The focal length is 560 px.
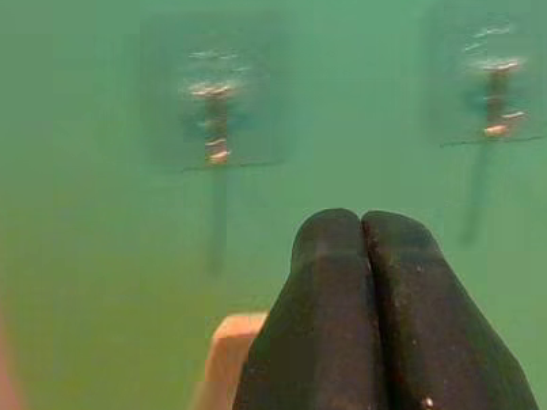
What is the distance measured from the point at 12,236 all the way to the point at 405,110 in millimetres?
152

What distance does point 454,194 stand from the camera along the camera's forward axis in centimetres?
21.2

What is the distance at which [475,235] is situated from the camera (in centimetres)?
22.0

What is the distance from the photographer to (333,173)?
0.677 ft

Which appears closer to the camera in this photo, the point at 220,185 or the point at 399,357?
the point at 399,357

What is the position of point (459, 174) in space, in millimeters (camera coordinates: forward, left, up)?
(209, -72, 12)

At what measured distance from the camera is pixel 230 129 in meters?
0.198

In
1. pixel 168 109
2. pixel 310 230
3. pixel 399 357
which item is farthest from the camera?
pixel 168 109

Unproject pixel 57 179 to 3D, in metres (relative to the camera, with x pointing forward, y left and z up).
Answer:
(0.204, 0.076, 0.009)

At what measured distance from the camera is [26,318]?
0.758 ft

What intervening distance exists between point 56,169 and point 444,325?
17.2cm

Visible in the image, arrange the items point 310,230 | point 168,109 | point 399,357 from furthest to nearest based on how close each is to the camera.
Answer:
1. point 168,109
2. point 310,230
3. point 399,357

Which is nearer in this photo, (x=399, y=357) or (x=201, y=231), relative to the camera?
(x=399, y=357)

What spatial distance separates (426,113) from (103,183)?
0.120 meters

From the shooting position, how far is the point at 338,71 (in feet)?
0.622

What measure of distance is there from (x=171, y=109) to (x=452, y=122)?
0.101 m

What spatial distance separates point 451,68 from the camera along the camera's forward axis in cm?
19.0

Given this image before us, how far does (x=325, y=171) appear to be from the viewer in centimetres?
20.6

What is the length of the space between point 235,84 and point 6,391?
16.8cm

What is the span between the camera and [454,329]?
0.062 metres

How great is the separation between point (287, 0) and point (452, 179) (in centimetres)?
9.1

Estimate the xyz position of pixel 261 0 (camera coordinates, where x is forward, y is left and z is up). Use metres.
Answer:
(0.178, 0.004, 0.066)

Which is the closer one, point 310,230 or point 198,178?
point 310,230
